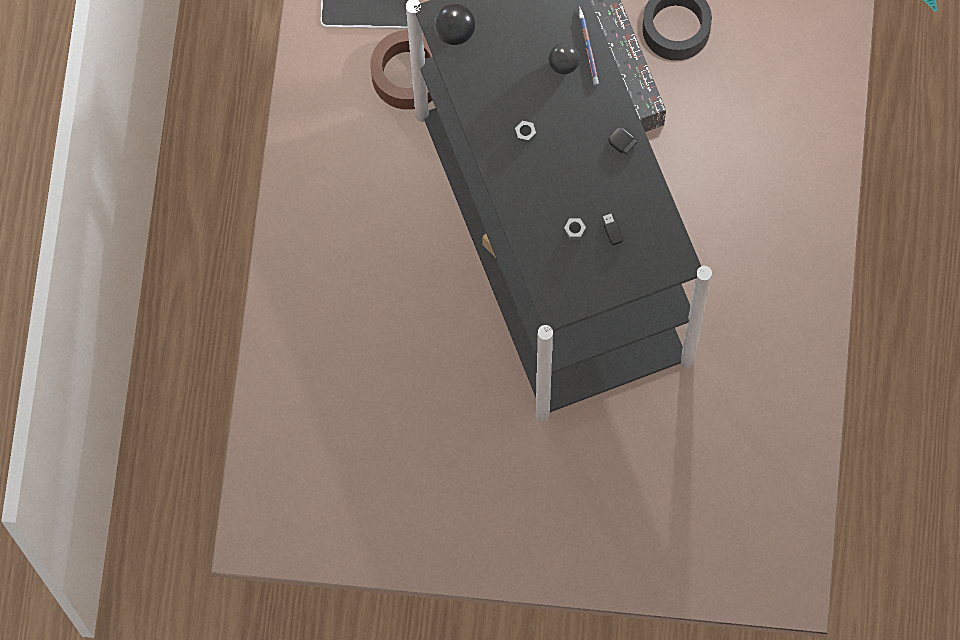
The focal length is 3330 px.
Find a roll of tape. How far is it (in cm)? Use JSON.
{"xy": [672, 46], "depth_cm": 507.0}
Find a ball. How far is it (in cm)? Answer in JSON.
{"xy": [564, 58], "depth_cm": 458.1}
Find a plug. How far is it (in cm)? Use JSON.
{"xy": [622, 140], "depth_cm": 458.1}
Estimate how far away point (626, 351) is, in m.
4.98
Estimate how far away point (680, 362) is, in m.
4.98
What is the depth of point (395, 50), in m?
5.10
